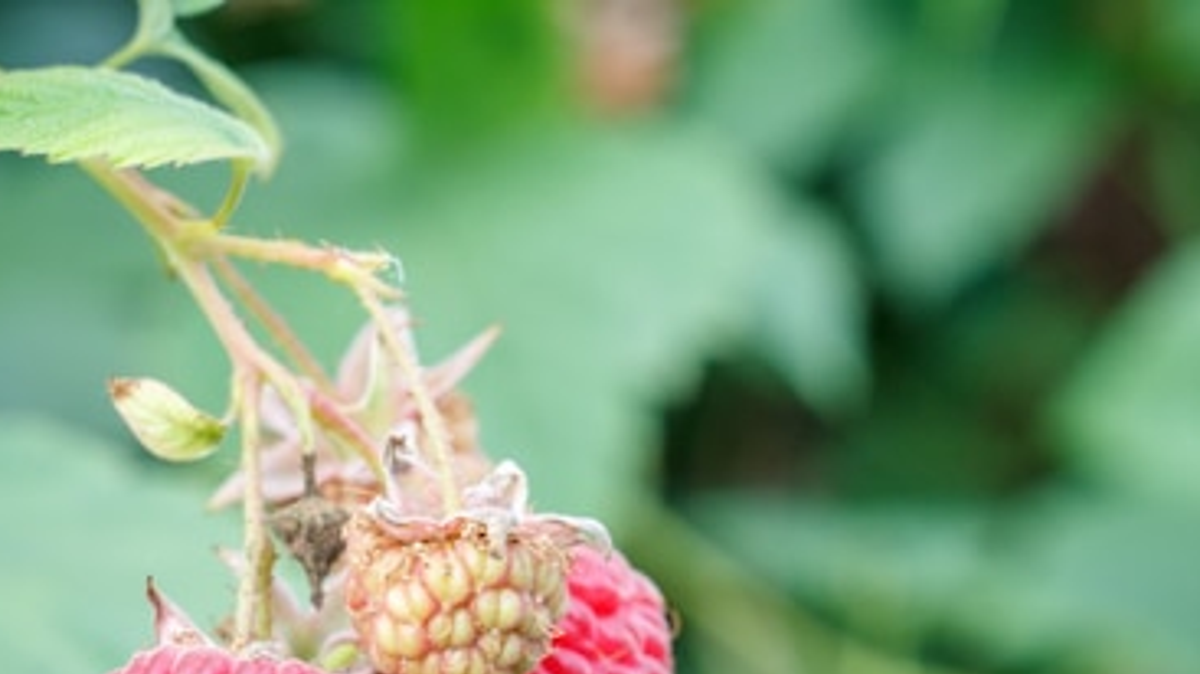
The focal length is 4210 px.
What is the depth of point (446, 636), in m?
0.191
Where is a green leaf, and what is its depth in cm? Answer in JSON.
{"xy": [1093, 580], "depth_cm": 40.3}
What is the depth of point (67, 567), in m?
0.238
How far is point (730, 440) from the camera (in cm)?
45.6
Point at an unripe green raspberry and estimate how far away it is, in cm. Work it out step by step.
Location: (456, 600)
Endpoints: (344, 590), (564, 610)
Apparent size = √((564 - 344)² + (610 - 590)²) = 221 px
Real size ≈ 1.0 cm
Depth = focal length × real size / apparent size = 4210 × 1.0 / 221 = 19.0 cm
